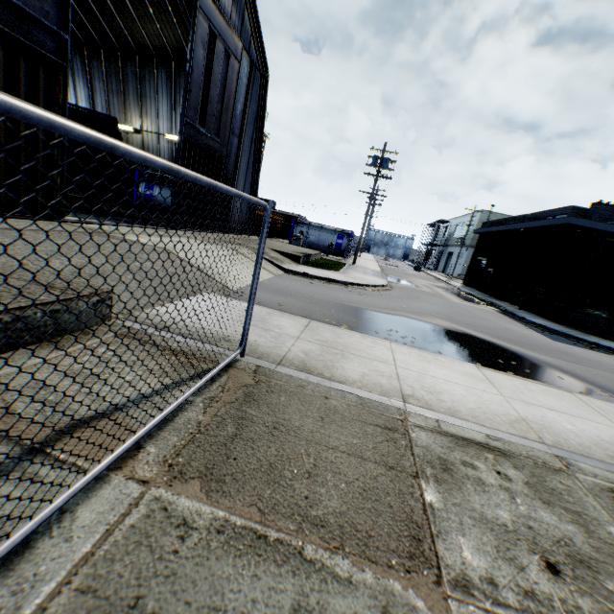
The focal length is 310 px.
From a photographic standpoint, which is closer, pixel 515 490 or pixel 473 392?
pixel 515 490

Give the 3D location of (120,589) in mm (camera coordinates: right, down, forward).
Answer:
(-964, 1460, 1586)

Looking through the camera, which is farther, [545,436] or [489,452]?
[545,436]

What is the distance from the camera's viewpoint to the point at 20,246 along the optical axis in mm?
5746

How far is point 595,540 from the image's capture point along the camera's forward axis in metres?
2.63

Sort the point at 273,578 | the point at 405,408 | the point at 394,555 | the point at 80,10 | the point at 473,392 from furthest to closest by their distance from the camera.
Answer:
the point at 80,10, the point at 473,392, the point at 405,408, the point at 394,555, the point at 273,578

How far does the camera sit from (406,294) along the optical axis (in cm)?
1722

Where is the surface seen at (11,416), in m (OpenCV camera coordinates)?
(-2.40, 0.89, 2.50)

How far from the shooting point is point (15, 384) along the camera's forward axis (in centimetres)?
288

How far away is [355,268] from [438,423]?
20525 mm

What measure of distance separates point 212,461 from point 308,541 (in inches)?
37.8

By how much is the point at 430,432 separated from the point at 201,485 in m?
2.67

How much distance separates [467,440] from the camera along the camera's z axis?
369 cm

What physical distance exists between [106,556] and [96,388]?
179 cm

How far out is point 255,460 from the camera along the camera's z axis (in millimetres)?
2643

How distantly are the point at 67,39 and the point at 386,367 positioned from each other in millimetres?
12240

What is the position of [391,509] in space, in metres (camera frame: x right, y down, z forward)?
(0.68, 1.62, 2.46)

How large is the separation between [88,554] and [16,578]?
294mm

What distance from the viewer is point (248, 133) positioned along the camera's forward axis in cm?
2109

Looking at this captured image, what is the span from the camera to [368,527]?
2262mm

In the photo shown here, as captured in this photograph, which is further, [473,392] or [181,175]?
[473,392]

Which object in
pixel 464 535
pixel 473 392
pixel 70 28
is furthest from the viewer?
pixel 70 28

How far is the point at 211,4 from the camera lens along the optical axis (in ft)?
45.6
